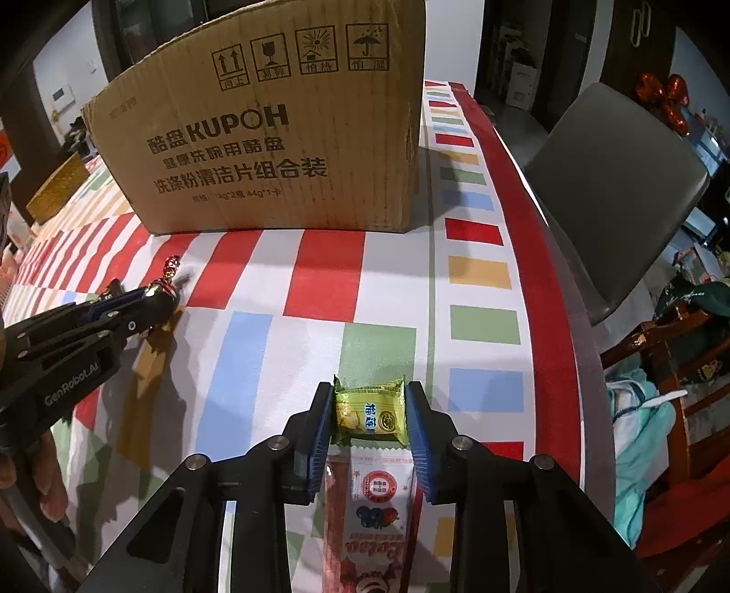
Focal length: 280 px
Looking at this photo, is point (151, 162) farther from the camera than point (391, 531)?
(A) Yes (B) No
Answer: A
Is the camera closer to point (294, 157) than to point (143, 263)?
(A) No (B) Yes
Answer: B
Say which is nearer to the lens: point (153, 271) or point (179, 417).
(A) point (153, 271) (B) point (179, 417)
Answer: B
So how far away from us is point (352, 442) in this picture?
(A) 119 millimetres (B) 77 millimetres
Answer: A
